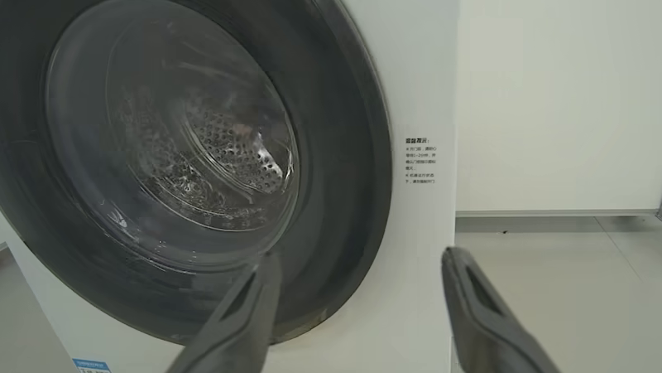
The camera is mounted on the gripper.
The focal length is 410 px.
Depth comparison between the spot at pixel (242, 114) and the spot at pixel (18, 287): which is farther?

The spot at pixel (18, 287).

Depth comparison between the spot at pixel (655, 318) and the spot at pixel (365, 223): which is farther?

The spot at pixel (655, 318).

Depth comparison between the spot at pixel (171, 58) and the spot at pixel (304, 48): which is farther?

The spot at pixel (171, 58).

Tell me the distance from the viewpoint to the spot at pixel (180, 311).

Around 49.3 cm.

